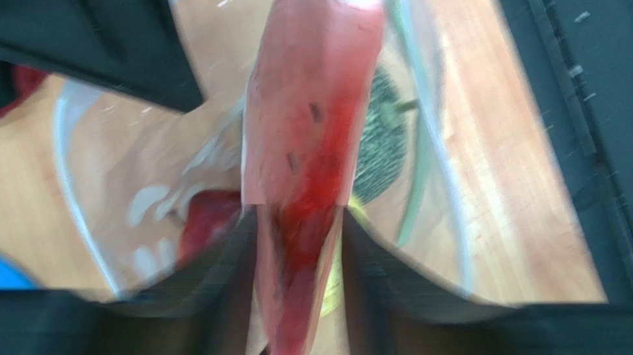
For this image, determine the depth of the watermelon slice at [311, 94].
[1] 0.178 m
[2] 0.114 m
[3] 0.074 m
=> 2
Depth reading at the spot at pixel [261, 144]?
[1] 0.140 m
[2] 0.097 m
=> 1
Distance of the spot at pixel [267, 150] from the lens?
[1] 0.136 m
[2] 0.253 m
[3] 0.073 m
[4] 0.468 m
=> 1
farther from camera: the spot at pixel [600, 234] or the spot at pixel [168, 86]?
[1] the spot at pixel [600, 234]
[2] the spot at pixel [168, 86]
=> 1
Which is the closer of the two, the spot at pixel [493, 228] or the spot at pixel [272, 116]?
[1] the spot at pixel [272, 116]
[2] the spot at pixel [493, 228]
=> 1
Estimate how far from the lens the spot at pixel [627, 210] is.
[1] 0.086 m
[2] 0.741 m
[3] 0.176 m
[4] 0.361 m
=> 4
